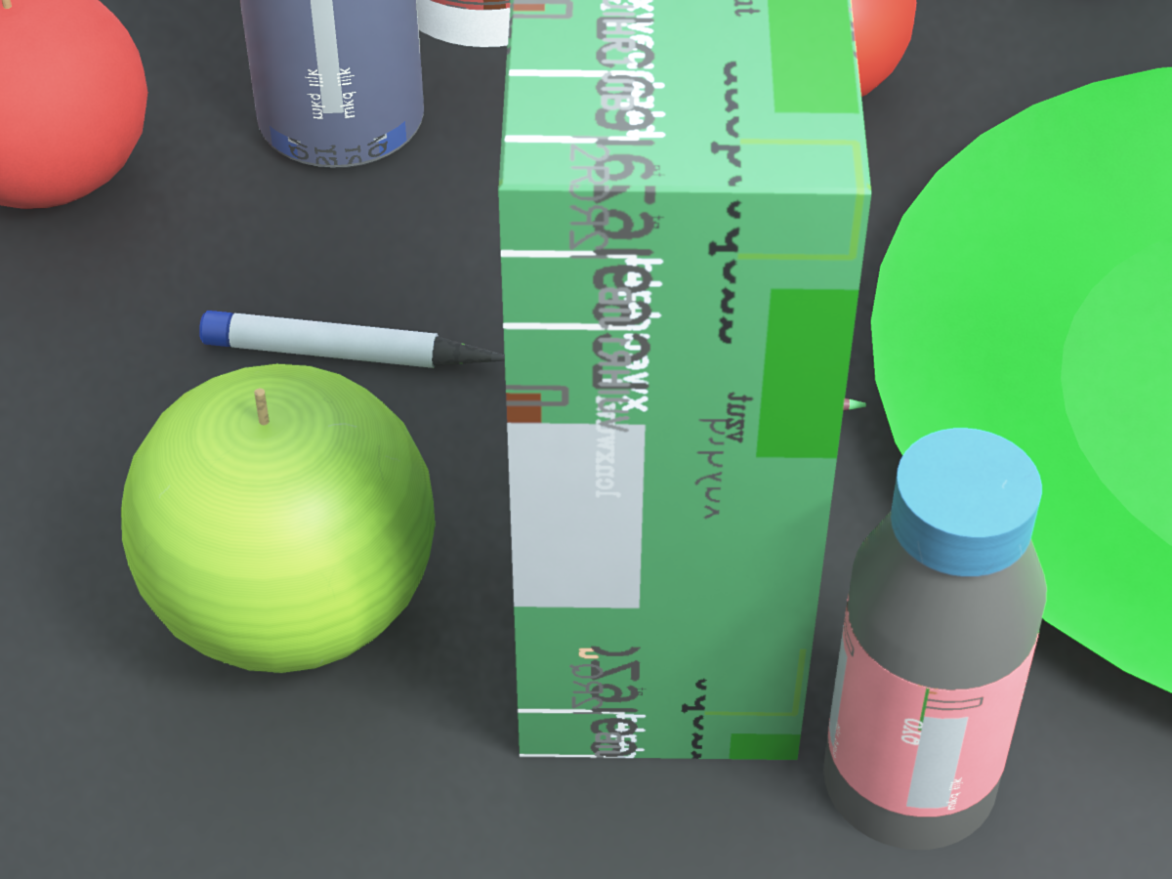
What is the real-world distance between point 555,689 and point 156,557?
0.327ft

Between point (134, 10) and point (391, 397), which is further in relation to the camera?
point (134, 10)

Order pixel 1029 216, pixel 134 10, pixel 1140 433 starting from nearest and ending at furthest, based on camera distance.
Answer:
pixel 1140 433, pixel 1029 216, pixel 134 10

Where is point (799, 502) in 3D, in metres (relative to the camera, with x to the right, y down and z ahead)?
(0.046, 0.013, 0.473)

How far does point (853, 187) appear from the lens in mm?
407

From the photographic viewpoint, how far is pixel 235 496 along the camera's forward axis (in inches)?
20.35

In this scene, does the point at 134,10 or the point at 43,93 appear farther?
the point at 134,10

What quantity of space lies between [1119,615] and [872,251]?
158mm

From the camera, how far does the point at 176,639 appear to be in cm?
57.2

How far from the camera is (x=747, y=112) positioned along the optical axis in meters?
0.421

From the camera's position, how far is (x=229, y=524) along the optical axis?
516 millimetres

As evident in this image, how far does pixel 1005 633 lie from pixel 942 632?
14 mm

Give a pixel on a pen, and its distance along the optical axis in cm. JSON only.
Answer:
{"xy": [337, 341], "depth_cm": 63.2}

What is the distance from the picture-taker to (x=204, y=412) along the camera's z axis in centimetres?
53.1

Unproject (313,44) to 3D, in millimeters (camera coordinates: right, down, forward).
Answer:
(-81, -117, 653)

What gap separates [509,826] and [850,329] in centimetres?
16.9

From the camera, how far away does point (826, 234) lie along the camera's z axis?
0.415 meters

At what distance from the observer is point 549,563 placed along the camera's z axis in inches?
19.30
